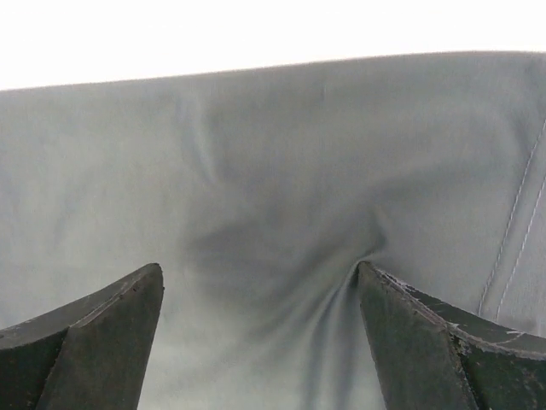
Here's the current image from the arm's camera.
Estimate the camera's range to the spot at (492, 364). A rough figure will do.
6 cm.

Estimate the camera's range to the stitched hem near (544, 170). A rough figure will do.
13 cm.

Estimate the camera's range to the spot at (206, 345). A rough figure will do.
17 cm.

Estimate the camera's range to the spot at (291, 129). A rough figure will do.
14 cm.

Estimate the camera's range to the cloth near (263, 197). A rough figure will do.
15 cm.

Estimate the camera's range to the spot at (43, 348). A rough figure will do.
7 cm.

